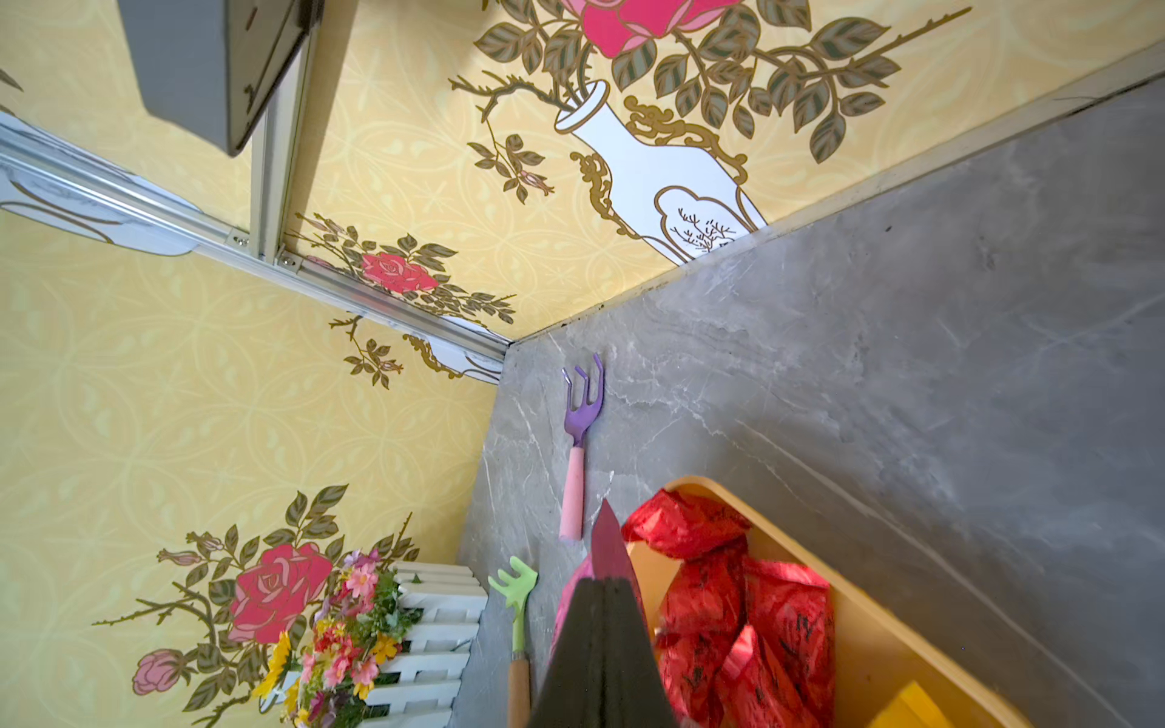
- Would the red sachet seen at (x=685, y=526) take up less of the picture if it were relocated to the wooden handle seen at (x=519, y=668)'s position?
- No
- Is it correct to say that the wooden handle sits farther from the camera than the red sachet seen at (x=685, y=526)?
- No
